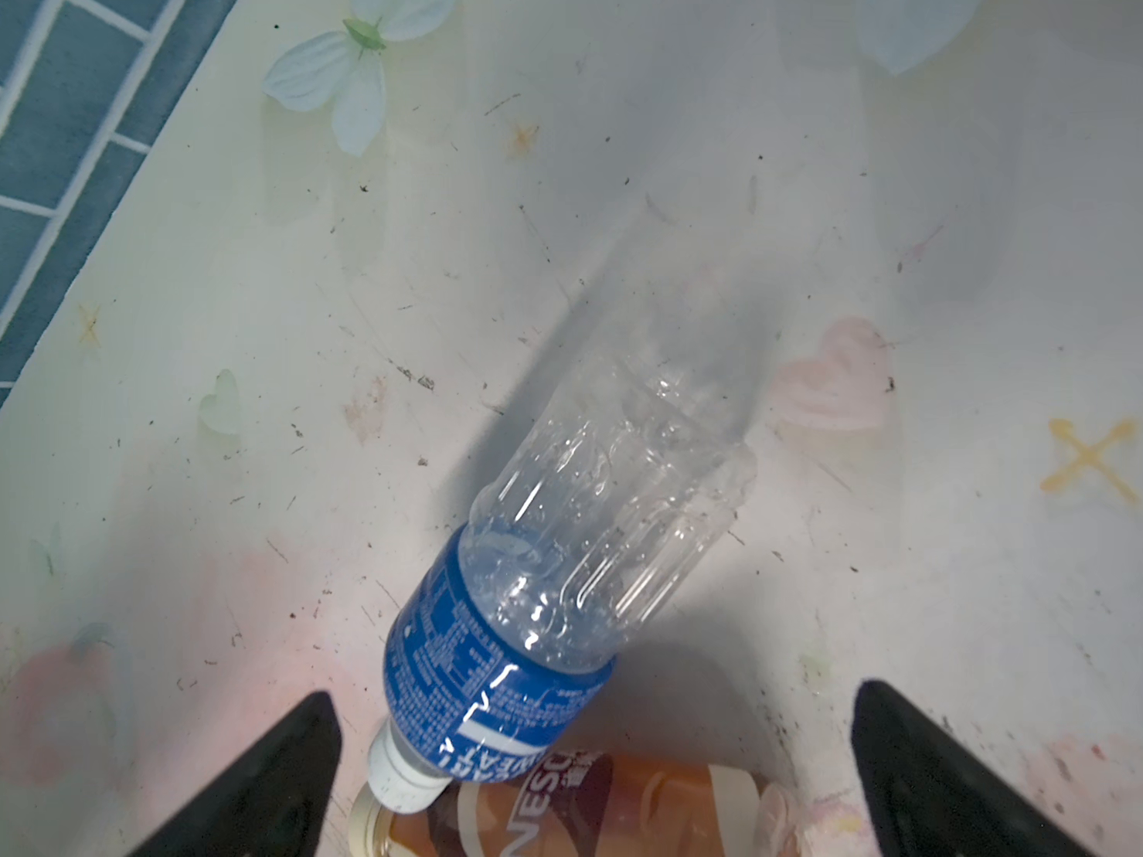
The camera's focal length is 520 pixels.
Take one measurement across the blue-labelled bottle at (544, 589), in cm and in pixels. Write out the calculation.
Real size ≈ 17.5 cm
Opposite edges: (384, 805), (701, 378)
Apparent size = √((701 − 384)² + (805 − 378)²) = 532 px
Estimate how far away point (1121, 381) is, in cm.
14.1
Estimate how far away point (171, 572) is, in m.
0.30
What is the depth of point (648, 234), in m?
0.19
